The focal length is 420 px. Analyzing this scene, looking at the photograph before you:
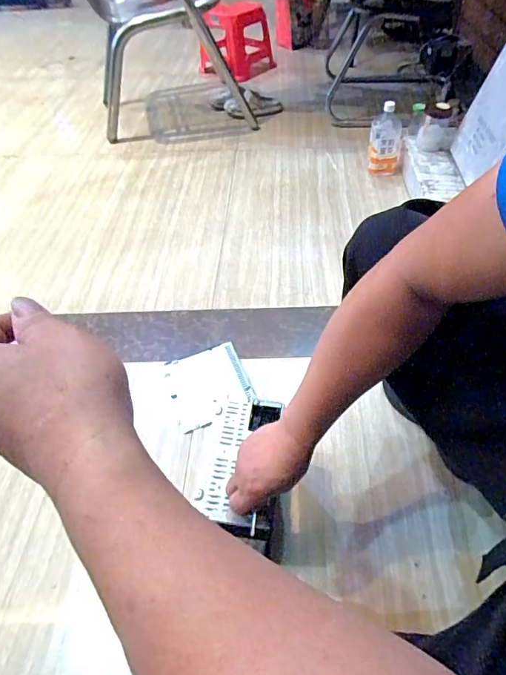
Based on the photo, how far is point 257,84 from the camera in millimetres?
2064

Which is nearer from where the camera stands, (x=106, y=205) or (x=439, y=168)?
(x=439, y=168)

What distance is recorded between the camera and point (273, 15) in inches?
82.68

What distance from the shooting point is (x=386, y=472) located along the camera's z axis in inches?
29.44

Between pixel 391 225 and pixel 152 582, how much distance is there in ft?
1.479

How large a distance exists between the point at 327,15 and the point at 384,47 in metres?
0.396

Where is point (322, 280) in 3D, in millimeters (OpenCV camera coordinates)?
(187, -153, 1074)

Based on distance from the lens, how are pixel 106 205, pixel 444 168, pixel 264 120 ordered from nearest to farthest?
pixel 444 168
pixel 106 205
pixel 264 120

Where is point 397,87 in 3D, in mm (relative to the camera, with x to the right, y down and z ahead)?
(698, -1201, 1892)

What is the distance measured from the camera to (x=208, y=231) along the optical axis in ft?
4.163

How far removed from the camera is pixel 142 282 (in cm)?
115.2

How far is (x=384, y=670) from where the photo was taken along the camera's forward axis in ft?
0.484

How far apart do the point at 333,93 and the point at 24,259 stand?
4.707 ft

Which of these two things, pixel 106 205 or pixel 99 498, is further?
pixel 106 205

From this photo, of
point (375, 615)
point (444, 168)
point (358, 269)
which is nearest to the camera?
point (358, 269)

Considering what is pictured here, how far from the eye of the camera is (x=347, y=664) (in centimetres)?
14.6

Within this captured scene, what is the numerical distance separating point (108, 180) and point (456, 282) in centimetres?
142.8

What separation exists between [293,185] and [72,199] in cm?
72.9

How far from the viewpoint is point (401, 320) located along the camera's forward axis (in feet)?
1.321

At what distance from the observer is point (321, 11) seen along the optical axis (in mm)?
2188

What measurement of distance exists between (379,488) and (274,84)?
2.039 metres

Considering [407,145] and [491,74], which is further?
[407,145]

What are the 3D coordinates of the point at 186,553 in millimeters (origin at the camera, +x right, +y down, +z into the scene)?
(-24, 80, 167)
